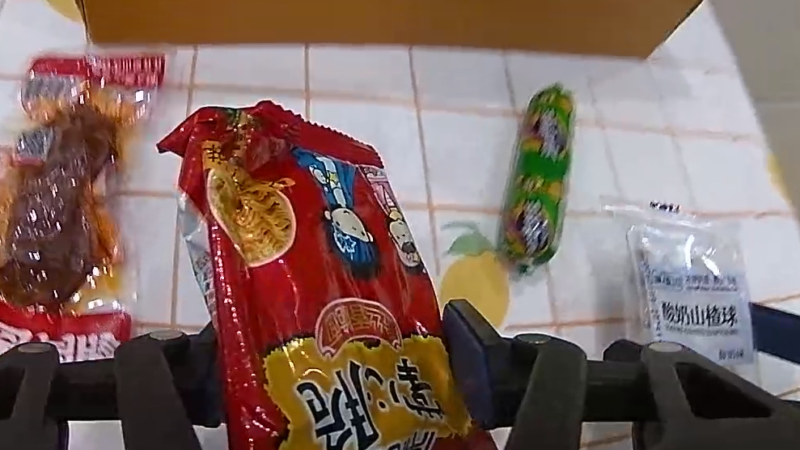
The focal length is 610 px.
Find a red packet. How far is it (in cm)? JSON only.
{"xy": [306, 262], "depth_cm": 12.4}
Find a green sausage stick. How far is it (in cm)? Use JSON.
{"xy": [535, 193], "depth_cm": 22.7}
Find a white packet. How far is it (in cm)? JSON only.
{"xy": [687, 265], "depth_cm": 20.4}
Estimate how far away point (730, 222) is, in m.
0.272
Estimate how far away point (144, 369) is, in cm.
8.9
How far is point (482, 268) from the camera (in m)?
0.229
